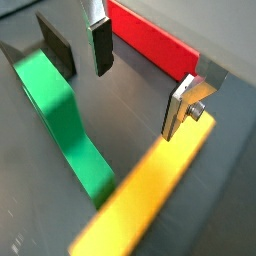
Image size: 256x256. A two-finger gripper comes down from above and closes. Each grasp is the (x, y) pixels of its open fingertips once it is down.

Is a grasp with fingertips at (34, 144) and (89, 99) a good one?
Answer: Yes

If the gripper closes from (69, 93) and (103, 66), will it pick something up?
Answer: No

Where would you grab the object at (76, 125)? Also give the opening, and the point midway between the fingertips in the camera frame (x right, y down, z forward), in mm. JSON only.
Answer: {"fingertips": [[42, 145], [87, 106]], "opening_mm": 53, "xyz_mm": [-61, -3, 161]}

